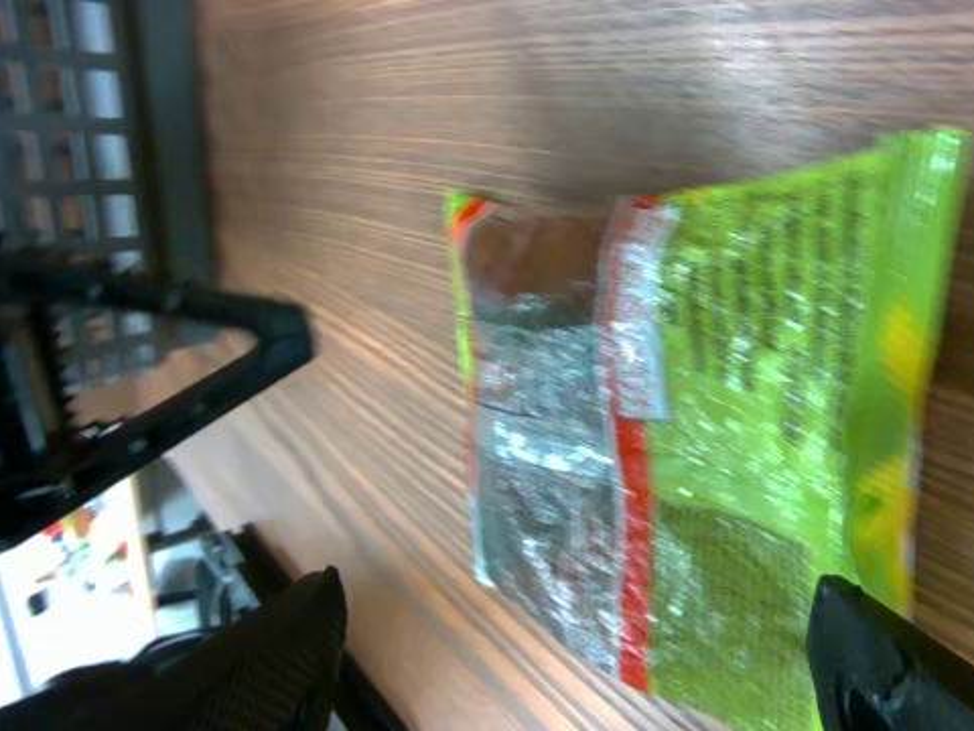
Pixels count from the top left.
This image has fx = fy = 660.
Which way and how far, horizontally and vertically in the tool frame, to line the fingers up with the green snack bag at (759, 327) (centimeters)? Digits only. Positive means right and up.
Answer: 3.4, 2.6
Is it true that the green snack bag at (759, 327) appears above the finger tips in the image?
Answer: yes
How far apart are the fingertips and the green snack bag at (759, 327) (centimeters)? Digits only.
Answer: 6.1
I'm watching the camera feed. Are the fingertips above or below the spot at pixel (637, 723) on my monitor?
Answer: above
